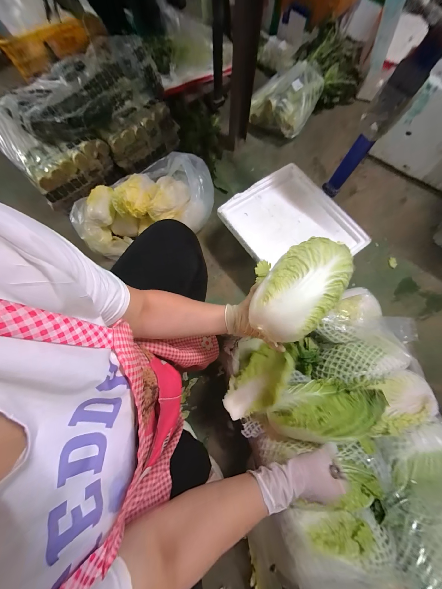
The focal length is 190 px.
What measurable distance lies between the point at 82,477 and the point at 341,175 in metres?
1.107

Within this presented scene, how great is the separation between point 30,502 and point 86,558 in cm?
7.1

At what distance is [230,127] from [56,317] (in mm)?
1331

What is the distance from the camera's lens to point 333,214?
0.751m

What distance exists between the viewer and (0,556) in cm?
13.2

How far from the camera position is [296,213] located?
768mm

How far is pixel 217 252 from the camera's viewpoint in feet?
2.879

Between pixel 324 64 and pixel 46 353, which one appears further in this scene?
pixel 324 64

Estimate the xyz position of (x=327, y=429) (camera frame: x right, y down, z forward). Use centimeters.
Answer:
(22.7, 28.7, 40.9)

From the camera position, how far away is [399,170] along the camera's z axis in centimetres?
96.6

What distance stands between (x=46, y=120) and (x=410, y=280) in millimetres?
1626

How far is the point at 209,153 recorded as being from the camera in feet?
3.274

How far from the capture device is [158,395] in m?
0.350

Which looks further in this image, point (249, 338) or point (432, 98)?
point (432, 98)

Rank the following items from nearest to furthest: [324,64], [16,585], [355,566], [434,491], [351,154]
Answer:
1. [16,585]
2. [355,566]
3. [434,491]
4. [351,154]
5. [324,64]

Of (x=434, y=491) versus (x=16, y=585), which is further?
(x=434, y=491)

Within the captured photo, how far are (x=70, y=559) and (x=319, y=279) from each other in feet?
1.324

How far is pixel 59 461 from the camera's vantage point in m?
0.179

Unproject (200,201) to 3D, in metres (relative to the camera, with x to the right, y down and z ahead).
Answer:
(-0.088, -0.391, 0.811)

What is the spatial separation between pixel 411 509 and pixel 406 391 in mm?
238

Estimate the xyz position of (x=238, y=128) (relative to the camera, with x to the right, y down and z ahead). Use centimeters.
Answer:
(9.6, -91.9, 106.2)

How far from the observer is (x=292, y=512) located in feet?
1.470

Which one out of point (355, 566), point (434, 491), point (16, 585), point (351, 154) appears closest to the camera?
point (16, 585)
